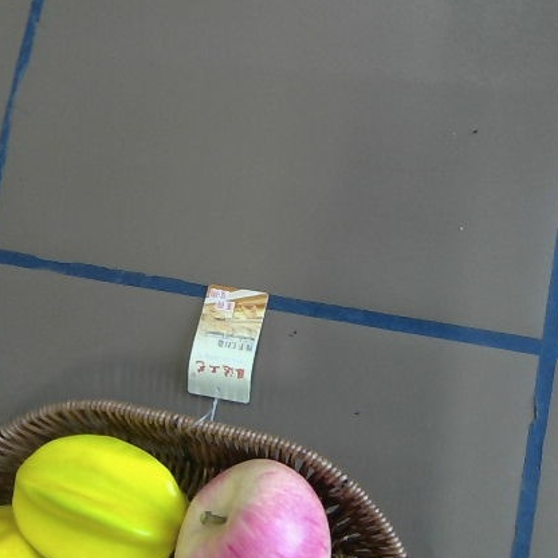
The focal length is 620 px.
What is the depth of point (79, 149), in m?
0.445
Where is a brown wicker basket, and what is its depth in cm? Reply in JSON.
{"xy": [193, 448], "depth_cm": 37.7}
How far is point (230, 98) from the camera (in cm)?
43.1
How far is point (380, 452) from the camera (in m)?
0.386
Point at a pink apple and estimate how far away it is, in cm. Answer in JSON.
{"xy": [259, 513], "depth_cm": 31.1}
